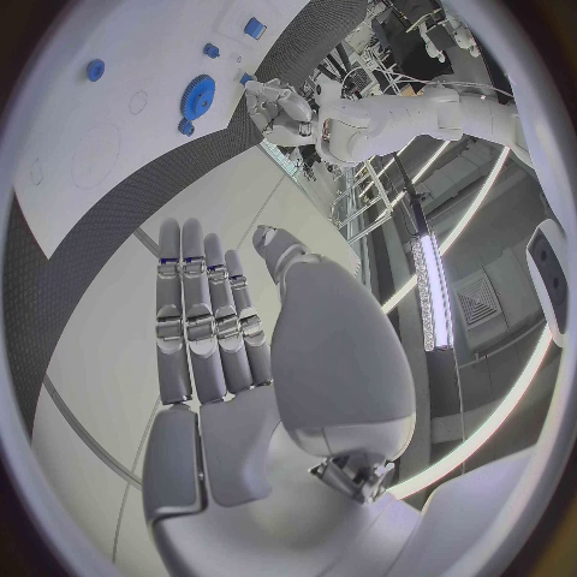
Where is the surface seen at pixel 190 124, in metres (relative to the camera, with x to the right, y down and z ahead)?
(-0.136, -0.193, 0.170)

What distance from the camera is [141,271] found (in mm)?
760

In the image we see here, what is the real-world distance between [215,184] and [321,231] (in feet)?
3.051

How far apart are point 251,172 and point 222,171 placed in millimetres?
241

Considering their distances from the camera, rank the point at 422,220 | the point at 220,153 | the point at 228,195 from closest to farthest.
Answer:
the point at 220,153
the point at 422,220
the point at 228,195

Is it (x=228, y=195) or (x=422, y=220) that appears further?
(x=228, y=195)

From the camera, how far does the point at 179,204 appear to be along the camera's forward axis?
1000 millimetres

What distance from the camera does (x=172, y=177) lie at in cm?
25.5

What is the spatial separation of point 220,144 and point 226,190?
0.928 metres

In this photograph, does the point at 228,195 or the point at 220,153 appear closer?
the point at 220,153

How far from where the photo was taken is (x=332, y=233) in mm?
1359

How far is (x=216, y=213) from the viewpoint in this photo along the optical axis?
1139 mm

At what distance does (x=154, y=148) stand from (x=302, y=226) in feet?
4.060

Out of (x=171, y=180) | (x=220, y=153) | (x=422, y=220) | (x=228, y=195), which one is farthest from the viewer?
(x=228, y=195)

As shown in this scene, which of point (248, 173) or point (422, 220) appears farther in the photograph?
point (248, 173)

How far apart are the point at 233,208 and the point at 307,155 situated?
3.894 ft

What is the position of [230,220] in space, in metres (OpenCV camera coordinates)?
(-0.411, -0.421, 1.188)

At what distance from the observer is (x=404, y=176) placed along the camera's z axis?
54.9cm

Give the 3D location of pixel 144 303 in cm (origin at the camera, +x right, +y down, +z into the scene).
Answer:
(-87.9, 7.9, 81.1)

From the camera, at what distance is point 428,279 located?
18.77 inches

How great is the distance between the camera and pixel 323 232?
4.419 feet

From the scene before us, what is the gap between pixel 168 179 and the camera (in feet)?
0.815

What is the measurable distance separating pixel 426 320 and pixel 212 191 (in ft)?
4.733
